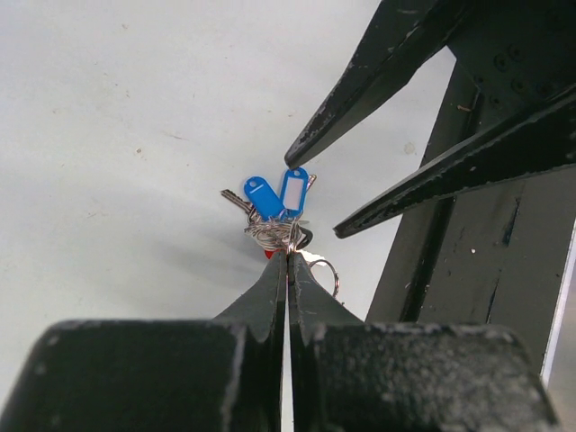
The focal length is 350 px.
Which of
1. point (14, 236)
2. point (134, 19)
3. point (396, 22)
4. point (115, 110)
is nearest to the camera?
point (396, 22)

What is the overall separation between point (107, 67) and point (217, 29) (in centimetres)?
11.4

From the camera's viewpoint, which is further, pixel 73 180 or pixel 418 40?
pixel 73 180

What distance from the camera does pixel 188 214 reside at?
31.3 cm

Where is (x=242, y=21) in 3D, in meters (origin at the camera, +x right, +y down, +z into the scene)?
(-0.050, -0.205, 0.361)

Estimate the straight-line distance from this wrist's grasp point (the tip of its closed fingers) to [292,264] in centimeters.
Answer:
1.9

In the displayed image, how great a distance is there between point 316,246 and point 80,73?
278mm

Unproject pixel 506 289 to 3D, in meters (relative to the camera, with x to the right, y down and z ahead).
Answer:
(0.198, 0.065, 0.320)

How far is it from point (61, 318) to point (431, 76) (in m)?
0.418

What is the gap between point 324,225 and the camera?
12.67 inches

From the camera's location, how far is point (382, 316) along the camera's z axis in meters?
0.311

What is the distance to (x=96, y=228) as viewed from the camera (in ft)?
0.992

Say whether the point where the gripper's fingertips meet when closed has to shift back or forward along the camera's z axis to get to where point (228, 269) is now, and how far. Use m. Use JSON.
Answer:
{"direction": "forward", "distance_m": 0.156}

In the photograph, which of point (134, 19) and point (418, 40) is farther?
point (134, 19)

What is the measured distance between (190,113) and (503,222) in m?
0.318

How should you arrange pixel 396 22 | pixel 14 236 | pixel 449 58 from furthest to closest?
pixel 449 58
pixel 14 236
pixel 396 22

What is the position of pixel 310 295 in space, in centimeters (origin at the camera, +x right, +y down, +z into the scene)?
(0.5, 2.1, 9.8)

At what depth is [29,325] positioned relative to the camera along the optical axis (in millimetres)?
281

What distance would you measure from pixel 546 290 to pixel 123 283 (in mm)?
380

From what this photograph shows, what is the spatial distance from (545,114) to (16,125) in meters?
0.392

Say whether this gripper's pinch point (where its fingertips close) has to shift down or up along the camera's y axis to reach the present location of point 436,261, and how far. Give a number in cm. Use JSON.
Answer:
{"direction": "down", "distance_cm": 2.2}

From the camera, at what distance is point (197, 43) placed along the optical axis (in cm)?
35.1

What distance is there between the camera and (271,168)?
0.330 m

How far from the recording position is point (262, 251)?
0.311 meters

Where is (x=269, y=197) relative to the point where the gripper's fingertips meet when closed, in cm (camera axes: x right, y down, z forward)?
(-1.7, -3.7, 16.6)

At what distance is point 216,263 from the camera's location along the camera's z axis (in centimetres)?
30.5

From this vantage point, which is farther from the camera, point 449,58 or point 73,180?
point 449,58
